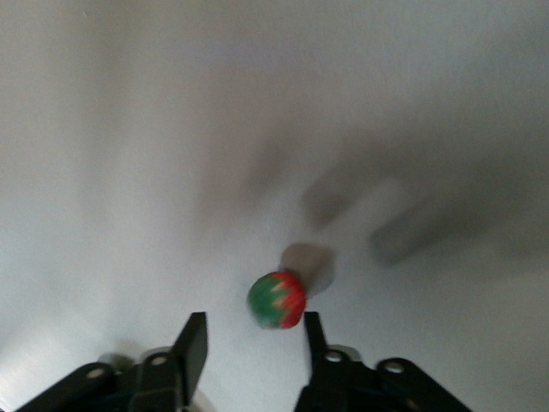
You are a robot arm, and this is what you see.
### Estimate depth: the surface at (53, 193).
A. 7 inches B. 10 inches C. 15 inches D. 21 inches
B.

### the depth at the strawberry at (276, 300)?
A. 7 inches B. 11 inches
A.

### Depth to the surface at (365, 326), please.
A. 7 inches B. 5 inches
A.

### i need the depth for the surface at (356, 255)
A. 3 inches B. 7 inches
B.

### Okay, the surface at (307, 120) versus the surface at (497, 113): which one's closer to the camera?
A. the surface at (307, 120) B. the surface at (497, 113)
B.

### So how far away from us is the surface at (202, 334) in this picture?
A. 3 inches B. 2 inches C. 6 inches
C.

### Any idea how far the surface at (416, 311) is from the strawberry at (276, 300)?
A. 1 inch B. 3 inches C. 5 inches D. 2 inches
B.

